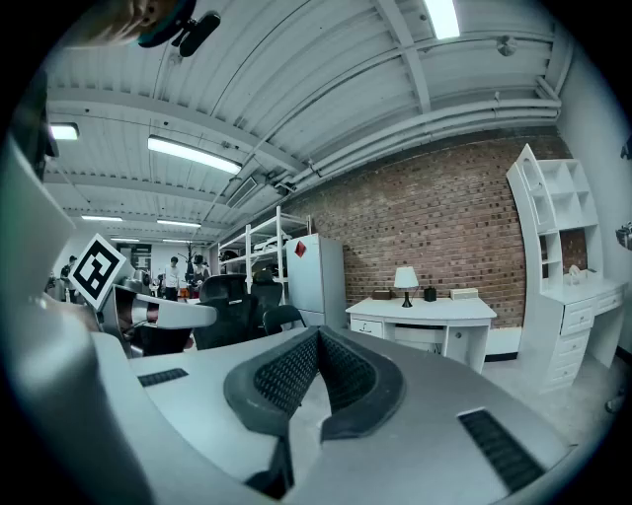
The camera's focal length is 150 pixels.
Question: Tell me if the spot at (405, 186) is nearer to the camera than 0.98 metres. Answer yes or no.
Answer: no

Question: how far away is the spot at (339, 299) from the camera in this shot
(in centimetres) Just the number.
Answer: 180.6

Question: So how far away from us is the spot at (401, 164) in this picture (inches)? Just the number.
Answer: 62.1

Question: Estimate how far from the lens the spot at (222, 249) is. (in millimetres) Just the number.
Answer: 3835

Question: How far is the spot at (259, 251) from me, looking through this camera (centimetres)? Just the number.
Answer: 239.5

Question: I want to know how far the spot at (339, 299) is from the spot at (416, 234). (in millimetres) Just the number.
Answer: 1192

